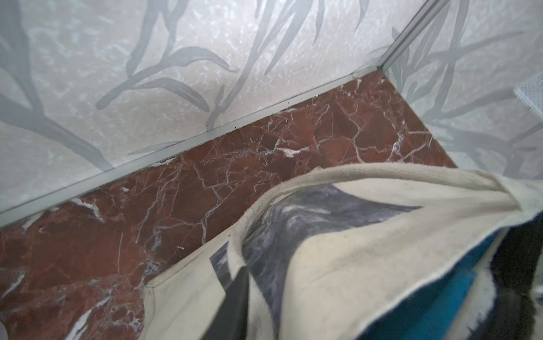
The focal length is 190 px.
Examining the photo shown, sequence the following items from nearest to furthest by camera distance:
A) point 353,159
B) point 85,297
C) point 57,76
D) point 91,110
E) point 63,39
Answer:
point 63,39 → point 57,76 → point 91,110 → point 85,297 → point 353,159

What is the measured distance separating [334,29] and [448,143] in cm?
50.4

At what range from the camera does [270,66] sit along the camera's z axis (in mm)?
379

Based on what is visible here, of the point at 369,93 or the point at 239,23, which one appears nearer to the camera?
the point at 239,23

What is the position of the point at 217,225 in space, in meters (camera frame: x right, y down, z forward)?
(-0.100, 0.098, 0.357)

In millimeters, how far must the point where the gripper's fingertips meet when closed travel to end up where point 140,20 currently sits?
271

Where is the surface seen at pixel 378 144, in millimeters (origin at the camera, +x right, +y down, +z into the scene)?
(287, -60, 505)

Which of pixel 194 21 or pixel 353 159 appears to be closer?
pixel 194 21

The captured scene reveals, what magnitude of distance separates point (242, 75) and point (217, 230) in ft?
0.901

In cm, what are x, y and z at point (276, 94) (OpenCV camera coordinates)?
(1.6, -17.2, 46.9)

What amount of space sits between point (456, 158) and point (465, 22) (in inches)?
13.53

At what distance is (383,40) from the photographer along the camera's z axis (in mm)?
543

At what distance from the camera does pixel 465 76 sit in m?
0.503

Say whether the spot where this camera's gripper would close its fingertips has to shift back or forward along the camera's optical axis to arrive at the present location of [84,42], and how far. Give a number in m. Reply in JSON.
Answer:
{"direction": "forward", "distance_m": 0.100}

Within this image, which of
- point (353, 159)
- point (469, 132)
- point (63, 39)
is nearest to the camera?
point (63, 39)

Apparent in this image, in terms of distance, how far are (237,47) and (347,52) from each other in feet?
1.090

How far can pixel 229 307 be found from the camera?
69 millimetres

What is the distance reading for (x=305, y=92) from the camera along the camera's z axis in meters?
0.514

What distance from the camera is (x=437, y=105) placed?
57.8cm

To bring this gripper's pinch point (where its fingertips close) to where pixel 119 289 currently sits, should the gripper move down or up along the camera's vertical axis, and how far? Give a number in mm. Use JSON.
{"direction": "down", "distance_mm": 126}

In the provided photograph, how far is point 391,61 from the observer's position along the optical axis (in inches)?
24.38

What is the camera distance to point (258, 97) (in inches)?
17.16

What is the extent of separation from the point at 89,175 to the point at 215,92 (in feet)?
0.877

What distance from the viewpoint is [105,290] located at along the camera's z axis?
11.52 inches

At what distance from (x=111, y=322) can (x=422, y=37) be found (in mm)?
916

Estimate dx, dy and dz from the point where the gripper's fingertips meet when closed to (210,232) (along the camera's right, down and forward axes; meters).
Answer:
(-0.110, 0.059, 0.255)

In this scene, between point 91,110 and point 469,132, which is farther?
point 469,132
